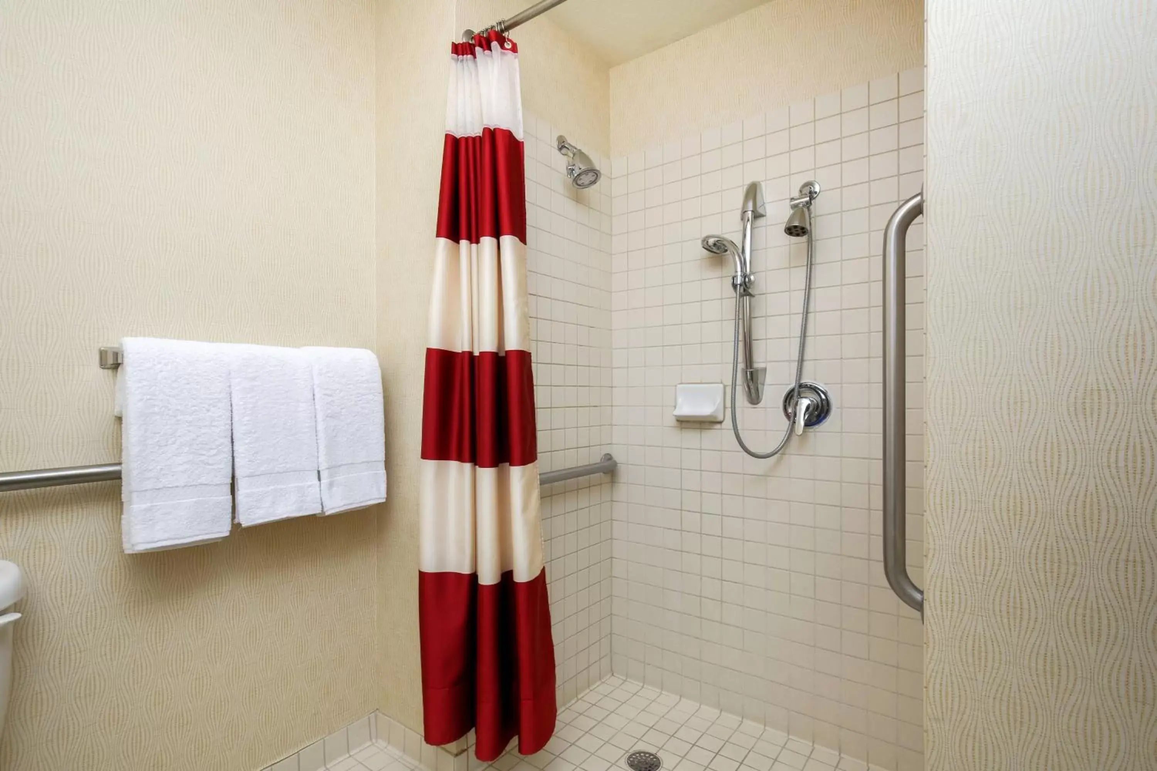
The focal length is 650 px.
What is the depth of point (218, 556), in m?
1.692
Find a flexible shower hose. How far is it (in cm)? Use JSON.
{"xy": [798, 364], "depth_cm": 203.6}
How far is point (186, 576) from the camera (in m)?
1.639
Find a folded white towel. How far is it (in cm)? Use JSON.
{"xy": [175, 444], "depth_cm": 148.7}
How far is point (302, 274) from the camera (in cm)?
188.0
